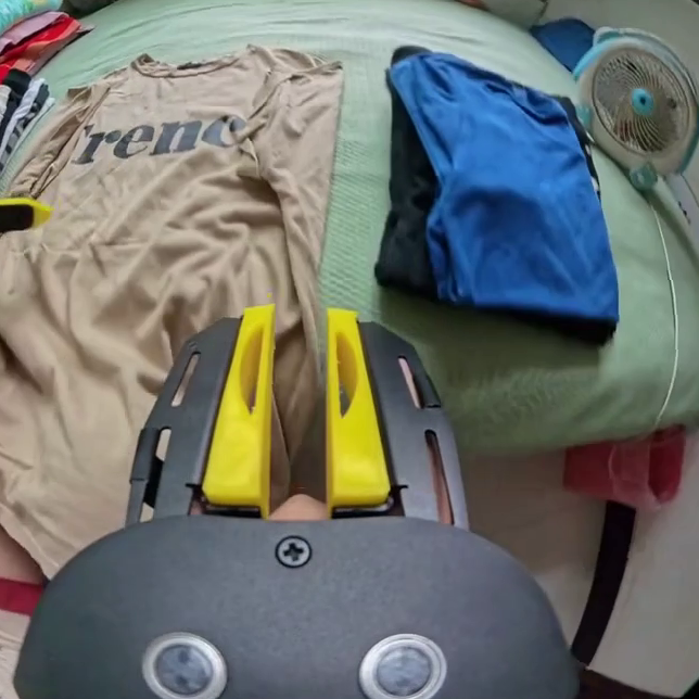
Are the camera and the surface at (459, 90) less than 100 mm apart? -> no
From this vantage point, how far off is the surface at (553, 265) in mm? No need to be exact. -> 236 mm
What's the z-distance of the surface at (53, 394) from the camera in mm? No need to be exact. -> 186 mm
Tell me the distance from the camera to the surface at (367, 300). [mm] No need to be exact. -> 253 mm
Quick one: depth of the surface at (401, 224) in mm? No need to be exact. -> 245 mm
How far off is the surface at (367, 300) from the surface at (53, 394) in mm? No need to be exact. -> 295 mm
